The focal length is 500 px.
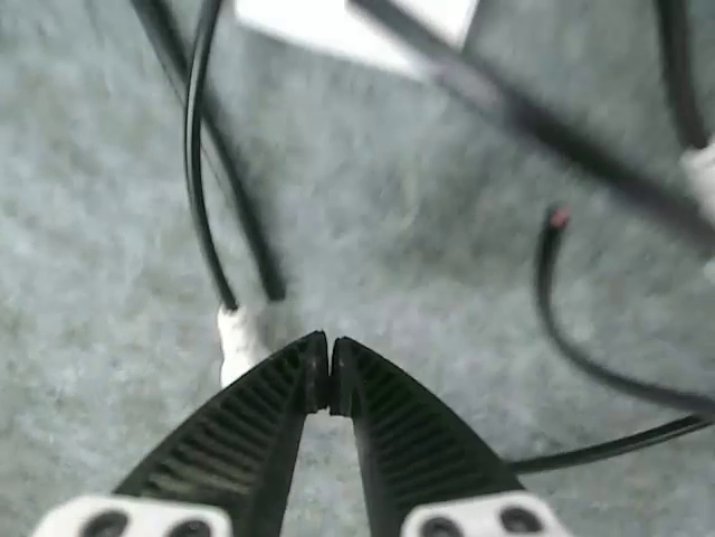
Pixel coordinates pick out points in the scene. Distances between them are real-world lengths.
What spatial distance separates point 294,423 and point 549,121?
0.299 ft

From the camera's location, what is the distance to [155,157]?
127 millimetres

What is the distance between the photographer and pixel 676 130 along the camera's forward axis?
0.122 meters

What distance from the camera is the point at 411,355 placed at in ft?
0.502

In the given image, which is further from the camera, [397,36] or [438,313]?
[438,313]

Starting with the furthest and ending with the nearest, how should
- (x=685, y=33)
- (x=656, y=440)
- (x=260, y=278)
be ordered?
(x=656, y=440) → (x=260, y=278) → (x=685, y=33)

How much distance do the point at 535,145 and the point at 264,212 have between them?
0.071 metres

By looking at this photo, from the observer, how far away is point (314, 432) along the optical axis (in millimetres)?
168

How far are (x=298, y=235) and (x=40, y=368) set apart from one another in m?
0.095

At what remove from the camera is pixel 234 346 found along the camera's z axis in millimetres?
153

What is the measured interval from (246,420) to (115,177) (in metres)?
0.075

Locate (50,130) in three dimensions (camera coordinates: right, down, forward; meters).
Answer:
(-0.078, -0.034, 0.125)

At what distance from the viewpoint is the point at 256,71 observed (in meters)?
0.118

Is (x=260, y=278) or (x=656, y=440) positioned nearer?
(x=260, y=278)

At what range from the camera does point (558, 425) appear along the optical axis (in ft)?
0.539

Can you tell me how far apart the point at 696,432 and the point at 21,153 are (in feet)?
0.705

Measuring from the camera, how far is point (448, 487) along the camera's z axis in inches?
3.28

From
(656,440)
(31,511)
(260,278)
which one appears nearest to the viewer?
(260,278)

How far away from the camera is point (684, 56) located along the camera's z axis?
0.370ft

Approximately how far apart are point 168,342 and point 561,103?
0.417ft

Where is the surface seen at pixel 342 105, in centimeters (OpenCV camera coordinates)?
(-0.6, -3.9, 12.1)

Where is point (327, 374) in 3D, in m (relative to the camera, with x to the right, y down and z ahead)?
(-0.010, 0.026, 0.123)

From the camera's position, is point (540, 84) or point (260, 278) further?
point (260, 278)
